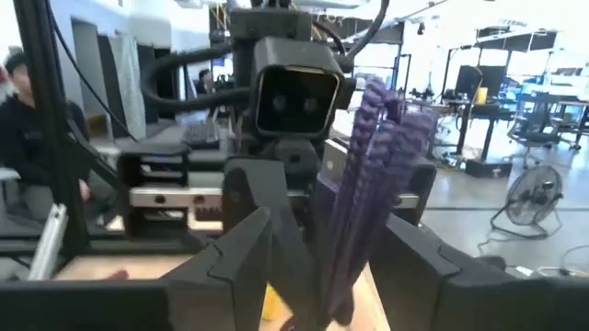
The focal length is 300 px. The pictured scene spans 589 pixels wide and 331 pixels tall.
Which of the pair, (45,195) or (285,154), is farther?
(45,195)

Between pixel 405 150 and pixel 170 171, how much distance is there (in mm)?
135

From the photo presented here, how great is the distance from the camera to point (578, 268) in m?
2.061

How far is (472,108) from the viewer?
400.3 centimetres

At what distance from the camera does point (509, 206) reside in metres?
2.569

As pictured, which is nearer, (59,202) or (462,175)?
(59,202)

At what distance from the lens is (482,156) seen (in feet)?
13.568

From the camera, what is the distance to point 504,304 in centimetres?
4.6

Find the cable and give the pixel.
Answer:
(369, 175)

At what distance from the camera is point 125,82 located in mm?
4688

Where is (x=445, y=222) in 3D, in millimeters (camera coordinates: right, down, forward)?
(1397, 502, 2697)

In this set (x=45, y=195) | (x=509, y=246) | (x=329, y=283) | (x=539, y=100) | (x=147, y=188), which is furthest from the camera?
(x=539, y=100)

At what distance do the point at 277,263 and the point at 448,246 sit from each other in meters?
0.072

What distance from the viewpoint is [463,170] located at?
414.0 centimetres

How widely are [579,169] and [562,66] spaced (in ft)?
4.965

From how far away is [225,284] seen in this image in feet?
0.181

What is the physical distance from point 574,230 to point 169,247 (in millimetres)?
3423

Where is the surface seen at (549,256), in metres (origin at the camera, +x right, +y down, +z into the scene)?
(1.921, 0.672, 2.198)
